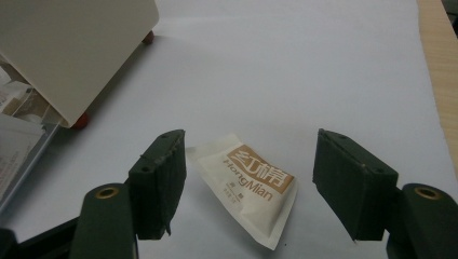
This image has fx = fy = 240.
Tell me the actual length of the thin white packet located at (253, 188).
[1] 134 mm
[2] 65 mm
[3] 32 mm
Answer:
2
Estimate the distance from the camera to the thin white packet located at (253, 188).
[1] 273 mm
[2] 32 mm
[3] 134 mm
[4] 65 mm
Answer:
3
